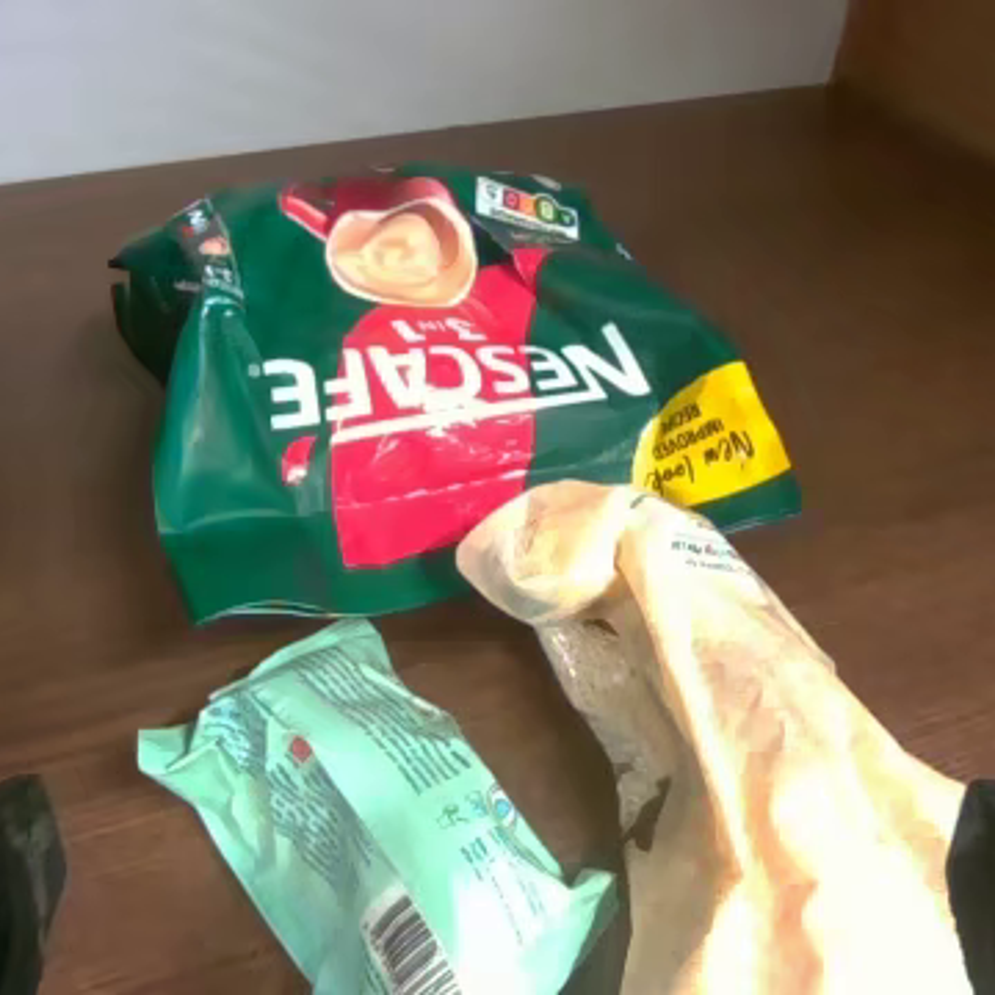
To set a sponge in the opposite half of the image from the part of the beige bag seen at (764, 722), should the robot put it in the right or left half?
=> left
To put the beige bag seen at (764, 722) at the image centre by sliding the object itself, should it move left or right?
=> left
